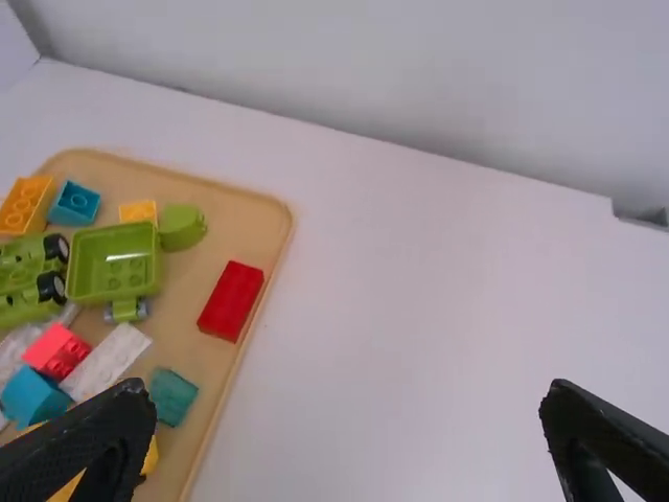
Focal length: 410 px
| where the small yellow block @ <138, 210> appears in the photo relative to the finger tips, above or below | above |
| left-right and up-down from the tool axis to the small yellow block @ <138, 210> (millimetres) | left: 190; down: 56 |
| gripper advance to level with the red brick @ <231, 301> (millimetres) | 215 |
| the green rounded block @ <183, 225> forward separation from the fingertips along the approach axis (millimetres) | 263 |
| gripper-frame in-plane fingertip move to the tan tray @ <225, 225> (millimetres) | left: 116; down: 77 |
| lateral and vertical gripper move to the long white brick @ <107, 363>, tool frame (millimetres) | left: 182; down: 140 |
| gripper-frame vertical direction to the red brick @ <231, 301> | down |
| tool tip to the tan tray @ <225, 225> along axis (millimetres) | 301 |
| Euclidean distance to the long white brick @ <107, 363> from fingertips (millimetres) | 288 |
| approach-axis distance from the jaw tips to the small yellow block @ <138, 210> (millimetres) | 285 |
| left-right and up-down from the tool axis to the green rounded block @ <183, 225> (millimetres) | left: 141; down: 62 |
